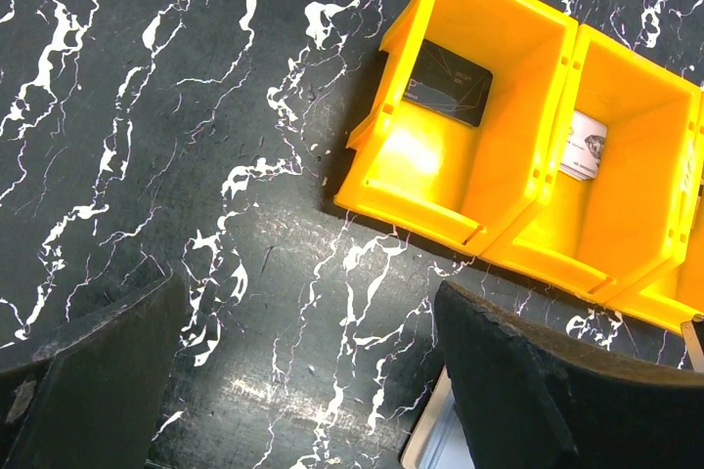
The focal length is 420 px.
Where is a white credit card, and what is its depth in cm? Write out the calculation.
Pixel: (587, 131)
Endpoints: (576, 178), (591, 118)
Apparent size = √((591 − 576)² + (178 − 118)²) = 62 px
Real size ≈ 5.8 cm
Distance from the camera = focal length × real size / apparent size = 420 × 5.8 / 62 = 39.3 cm
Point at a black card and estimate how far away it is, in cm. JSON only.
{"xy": [449, 85], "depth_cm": 35.3}
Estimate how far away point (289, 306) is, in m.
0.318
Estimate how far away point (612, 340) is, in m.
0.381
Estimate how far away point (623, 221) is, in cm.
33.8
